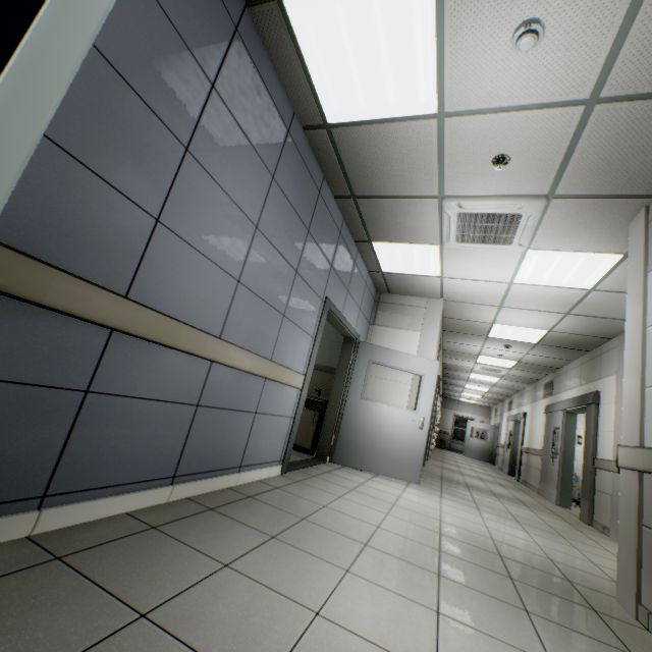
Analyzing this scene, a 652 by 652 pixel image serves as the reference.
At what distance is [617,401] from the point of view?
17.8 feet

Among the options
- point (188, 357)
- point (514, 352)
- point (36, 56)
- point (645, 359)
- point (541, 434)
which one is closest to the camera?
point (36, 56)

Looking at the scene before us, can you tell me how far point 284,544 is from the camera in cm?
200

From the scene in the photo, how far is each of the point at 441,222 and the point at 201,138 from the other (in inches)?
113

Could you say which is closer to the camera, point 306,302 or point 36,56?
point 36,56

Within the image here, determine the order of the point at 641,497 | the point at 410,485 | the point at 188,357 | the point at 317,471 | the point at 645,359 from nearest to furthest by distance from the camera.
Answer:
the point at 188,357, the point at 641,497, the point at 645,359, the point at 317,471, the point at 410,485

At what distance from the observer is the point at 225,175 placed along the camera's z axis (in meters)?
2.27

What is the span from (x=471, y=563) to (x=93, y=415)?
9.11ft

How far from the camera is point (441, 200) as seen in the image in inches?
140

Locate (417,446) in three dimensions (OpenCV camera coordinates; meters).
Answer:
(1.49, 1.97, 5.33)

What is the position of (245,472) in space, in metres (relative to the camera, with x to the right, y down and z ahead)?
(-0.75, 1.36, 3.02)

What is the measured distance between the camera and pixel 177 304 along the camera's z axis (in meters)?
2.05

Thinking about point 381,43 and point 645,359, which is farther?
point 645,359

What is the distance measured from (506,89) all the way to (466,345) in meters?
7.30

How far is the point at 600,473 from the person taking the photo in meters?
5.67

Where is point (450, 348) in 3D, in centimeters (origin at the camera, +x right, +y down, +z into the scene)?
(364, 67, 950)

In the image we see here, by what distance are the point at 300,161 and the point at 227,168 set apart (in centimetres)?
109

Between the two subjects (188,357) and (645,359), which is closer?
(188,357)

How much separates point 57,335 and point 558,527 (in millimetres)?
6433

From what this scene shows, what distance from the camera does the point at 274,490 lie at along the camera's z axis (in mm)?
3045

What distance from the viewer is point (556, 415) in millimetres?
8133

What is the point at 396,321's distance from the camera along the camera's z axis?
251 inches

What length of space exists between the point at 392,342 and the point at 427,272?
159cm
